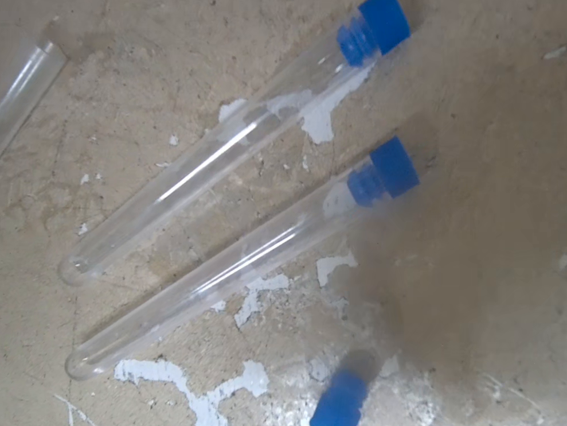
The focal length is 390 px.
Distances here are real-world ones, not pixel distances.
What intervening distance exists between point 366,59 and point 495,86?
42 mm

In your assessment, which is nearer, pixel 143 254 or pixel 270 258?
pixel 270 258

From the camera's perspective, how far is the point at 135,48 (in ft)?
0.560

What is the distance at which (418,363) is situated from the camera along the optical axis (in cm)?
12.6

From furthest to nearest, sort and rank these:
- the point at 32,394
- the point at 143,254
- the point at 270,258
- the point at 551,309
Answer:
the point at 32,394
the point at 143,254
the point at 270,258
the point at 551,309

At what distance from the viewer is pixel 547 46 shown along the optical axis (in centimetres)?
11.6

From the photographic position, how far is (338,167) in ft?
0.455

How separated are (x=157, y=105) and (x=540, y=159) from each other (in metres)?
0.141

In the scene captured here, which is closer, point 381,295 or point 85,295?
point 381,295

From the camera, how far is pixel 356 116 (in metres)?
0.137

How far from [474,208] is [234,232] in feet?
0.287

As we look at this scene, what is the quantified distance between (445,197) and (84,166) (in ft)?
0.487

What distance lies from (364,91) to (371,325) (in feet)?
0.250

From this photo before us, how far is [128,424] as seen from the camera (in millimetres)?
170

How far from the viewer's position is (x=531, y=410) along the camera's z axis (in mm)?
112

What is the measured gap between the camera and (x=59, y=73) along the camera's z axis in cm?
18.4

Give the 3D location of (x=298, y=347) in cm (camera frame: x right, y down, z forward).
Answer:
(0.6, 4.8, 14.2)

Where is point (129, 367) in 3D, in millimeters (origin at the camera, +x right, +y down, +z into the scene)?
(-66, 63, 170)

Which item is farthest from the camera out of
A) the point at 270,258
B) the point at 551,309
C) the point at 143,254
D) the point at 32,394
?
the point at 32,394

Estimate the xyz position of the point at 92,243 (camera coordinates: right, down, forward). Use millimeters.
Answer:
(-81, 14, 176)

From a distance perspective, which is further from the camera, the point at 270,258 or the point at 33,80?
the point at 33,80

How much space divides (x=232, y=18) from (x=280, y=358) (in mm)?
120

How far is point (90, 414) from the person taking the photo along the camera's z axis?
0.177 m
